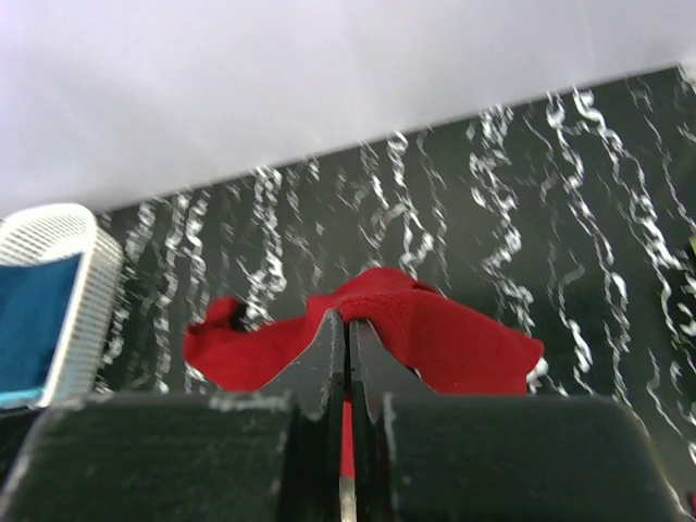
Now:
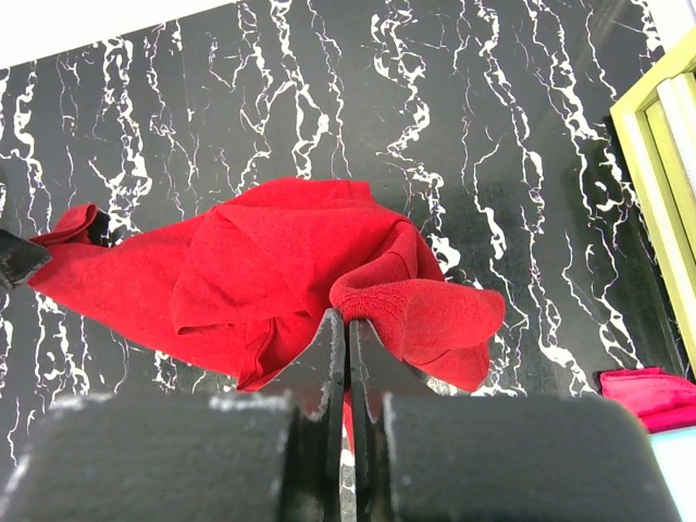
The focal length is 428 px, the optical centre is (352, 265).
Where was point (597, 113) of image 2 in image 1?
[678, 244]
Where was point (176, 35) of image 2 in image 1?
[315, 169]
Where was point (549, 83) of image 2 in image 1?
[631, 216]
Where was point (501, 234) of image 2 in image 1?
[587, 348]
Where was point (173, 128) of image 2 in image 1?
[306, 240]
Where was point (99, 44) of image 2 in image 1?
[257, 174]
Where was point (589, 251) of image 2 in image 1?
[677, 373]
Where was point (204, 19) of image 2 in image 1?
[338, 158]
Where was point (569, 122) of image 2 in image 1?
[651, 251]
